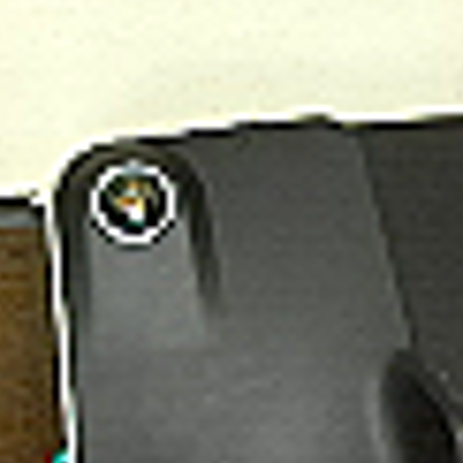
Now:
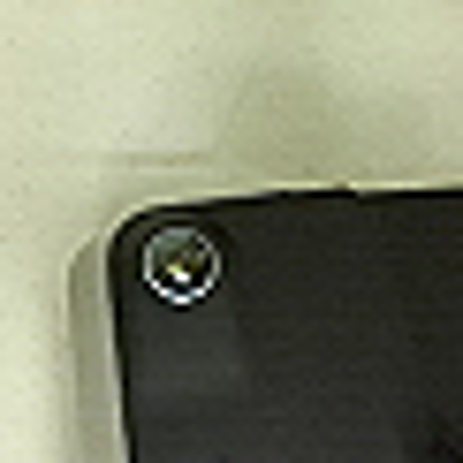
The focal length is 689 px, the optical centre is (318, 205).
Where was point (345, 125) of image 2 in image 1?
[345, 53]
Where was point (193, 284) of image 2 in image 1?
[146, 222]
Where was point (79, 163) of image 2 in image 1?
[57, 98]
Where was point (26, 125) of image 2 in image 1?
out of view
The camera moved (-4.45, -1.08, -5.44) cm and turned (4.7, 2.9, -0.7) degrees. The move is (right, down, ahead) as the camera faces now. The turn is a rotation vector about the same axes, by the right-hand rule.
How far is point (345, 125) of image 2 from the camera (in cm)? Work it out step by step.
In image 1: (345, 53)
Lens distortion: small
Without the rotation = (345, 53) rotated by (-4.7, -2.9, 0.7) degrees = (311, 112)
Disparity in x = 311 - 345 = -34 px
Pixels from centre = 311 - 318 = -7 px
Depth = (focal length * move right - pixels from centre * move ahead) / disparity = (689 * (-4.45) - (-7) * (-5.44)) / (-34) = (-3066.05 - 38.08) / (-34) = -3104.13 / (-34) = 91.3 cm
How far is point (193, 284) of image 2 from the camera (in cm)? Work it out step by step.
In image 1: (146, 222)
Lens distortion: small
Without the rotation = (146, 222) rotated by (-4.7, -2.9, 0.7) degrees = (107, 277)
Disparity in x = 107 - 193 = -86 px
Pixels from centre = 107 - 318 = -211 px
Depth = (focal length * move right - pixels from centre * move ahead) / disparity = (689 * (-4.45) - (-211) * (-5.44)) / (-86) = (-3066.05 - 1147.84) / (-86) = -4213.89 / (-86) = 49.0 cm
